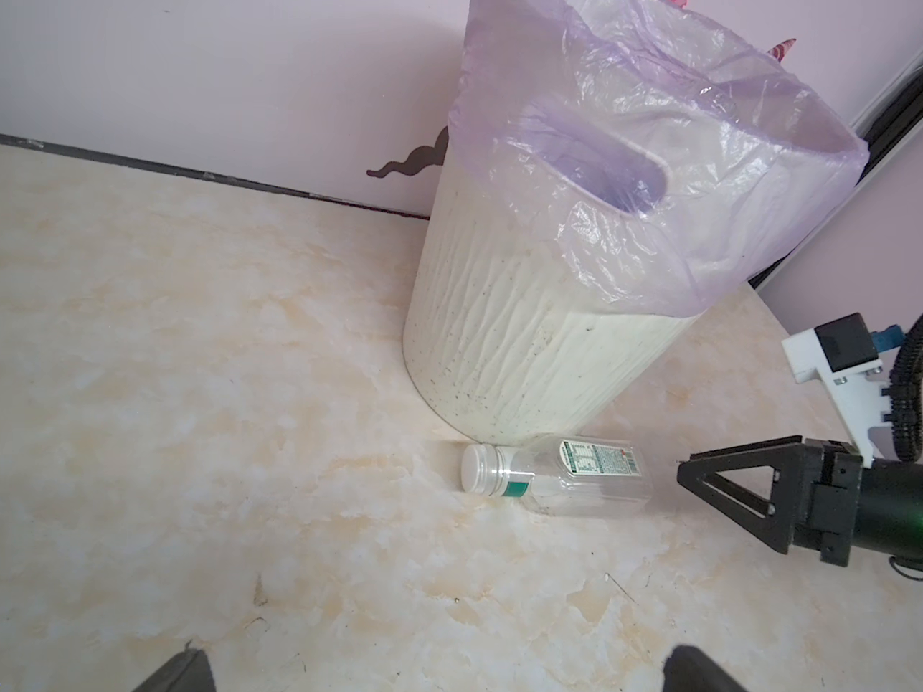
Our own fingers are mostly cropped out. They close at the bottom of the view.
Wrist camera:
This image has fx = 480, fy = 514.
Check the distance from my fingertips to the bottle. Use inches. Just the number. 13.0
